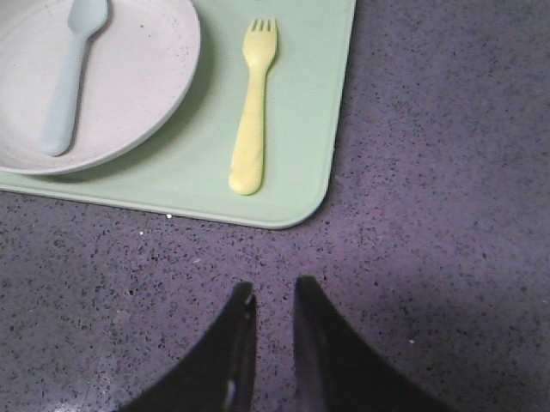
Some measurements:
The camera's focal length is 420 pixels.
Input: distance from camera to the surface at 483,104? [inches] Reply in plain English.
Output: The depth is 11.9 inches.
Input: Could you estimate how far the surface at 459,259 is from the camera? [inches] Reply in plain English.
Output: It's about 10.2 inches away.
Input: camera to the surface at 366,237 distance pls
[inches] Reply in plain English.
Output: Roughly 10.6 inches.
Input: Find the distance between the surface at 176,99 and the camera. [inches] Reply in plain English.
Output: Roughly 11.4 inches from the viewpoint.
